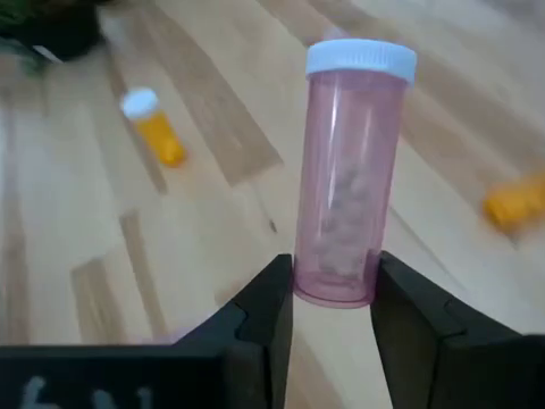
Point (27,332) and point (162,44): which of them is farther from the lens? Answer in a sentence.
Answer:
Measured from the camera, the farther of point (27,332) and point (162,44) is point (162,44).
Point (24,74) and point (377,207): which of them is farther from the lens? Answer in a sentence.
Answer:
Measured from the camera, the farther of point (24,74) and point (377,207) is point (24,74).
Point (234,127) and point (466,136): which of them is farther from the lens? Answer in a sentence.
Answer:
Measured from the camera, the farther of point (234,127) and point (466,136) is point (234,127).
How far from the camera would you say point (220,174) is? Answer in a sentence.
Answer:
Relative to the camera, point (220,174) sits at a depth of 0.30 meters.
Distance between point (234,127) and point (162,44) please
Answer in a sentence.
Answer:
Between point (234,127) and point (162,44), the distance is 0.18 meters.
